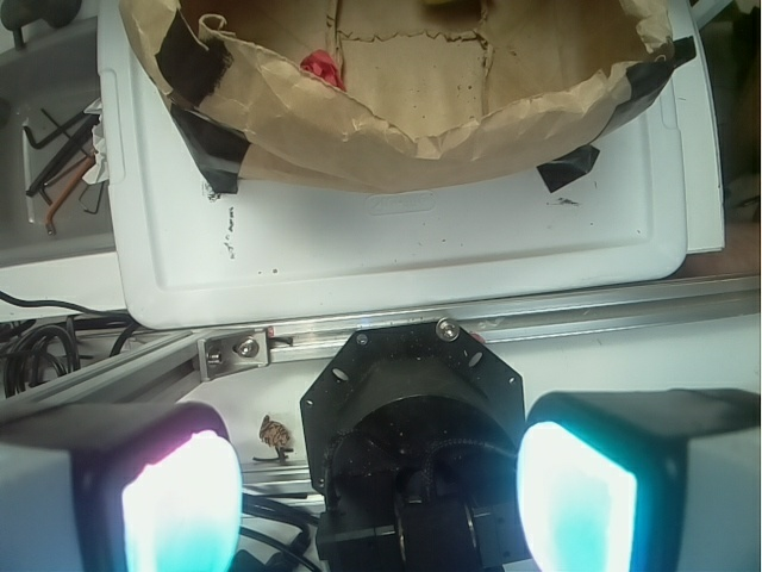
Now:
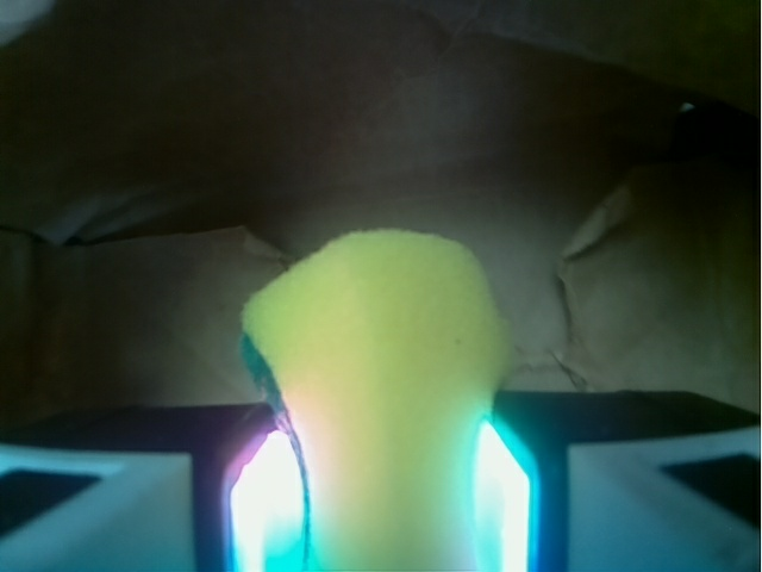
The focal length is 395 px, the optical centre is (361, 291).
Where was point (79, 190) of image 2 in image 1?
out of view
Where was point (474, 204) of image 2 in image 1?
out of view
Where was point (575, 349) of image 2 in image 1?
[484, 29]
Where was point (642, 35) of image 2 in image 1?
out of view
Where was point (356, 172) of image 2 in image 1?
out of view
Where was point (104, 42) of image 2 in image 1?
out of view
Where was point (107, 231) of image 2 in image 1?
out of view
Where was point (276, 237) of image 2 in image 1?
out of view
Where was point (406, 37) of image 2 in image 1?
out of view
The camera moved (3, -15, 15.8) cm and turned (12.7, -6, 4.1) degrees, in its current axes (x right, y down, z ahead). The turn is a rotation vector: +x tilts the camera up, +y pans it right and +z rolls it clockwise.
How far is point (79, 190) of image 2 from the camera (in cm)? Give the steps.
Match in image 1: out of view, so can't triangulate
Estimated depth ≈ 13.5 cm
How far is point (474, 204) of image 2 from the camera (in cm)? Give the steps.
Match in image 1: out of view, so can't triangulate
Estimated depth ≈ 14.2 cm
